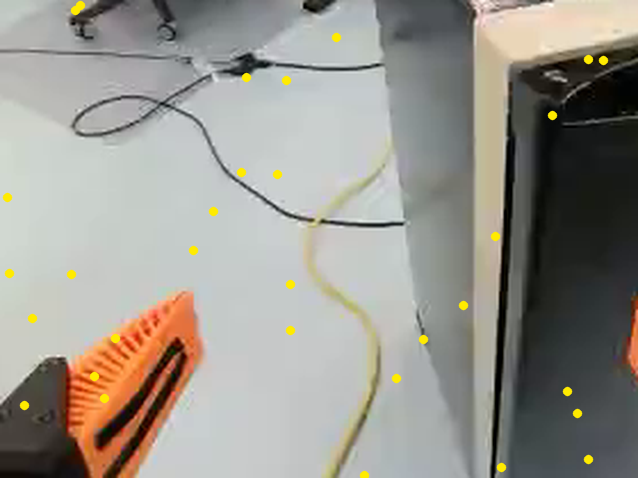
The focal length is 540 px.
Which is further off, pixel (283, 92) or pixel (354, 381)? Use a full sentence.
Depth comparison of pixel (283, 92) and pixel (354, 381): the farther is pixel (283, 92).
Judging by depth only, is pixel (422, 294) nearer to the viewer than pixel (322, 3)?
yep
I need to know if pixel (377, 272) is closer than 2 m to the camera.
yep
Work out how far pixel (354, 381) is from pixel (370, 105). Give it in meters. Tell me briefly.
The straight-line distance between pixel (354, 381) and pixel (370, 105) is 0.866 m.
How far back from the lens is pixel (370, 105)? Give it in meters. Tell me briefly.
The photo places pixel (370, 105) at a depth of 1.576 m.
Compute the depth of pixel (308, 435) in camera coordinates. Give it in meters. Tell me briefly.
By my estimate, pixel (308, 435) is 0.961 m from the camera.
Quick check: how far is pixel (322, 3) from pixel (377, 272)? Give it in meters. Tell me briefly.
Pixel (322, 3) and pixel (377, 272) are 1.345 m apart.
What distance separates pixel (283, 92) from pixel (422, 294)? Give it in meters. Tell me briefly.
Going straight from pixel (283, 92) to pixel (422, 294) covers 1.060 m.
